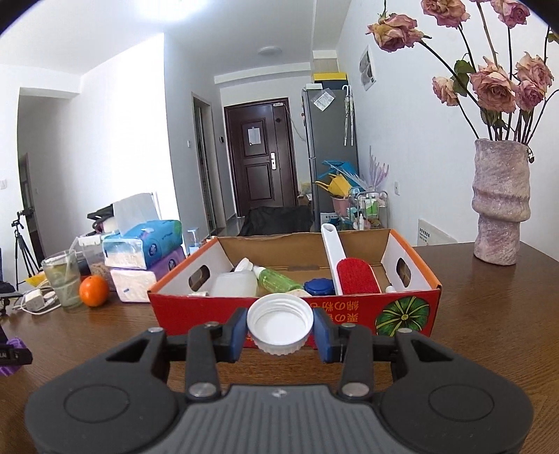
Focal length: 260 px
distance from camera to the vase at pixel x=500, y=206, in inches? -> Roughly 13.4 inches.
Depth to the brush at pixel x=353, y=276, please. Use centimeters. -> 32.1 centimeters or so.
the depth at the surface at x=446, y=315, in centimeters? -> It's roughly 28.4 centimeters from the lens.
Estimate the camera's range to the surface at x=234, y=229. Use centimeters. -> 384.3 centimeters from the camera.
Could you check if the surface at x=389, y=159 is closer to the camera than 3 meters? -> yes
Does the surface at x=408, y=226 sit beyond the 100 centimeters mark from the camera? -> yes
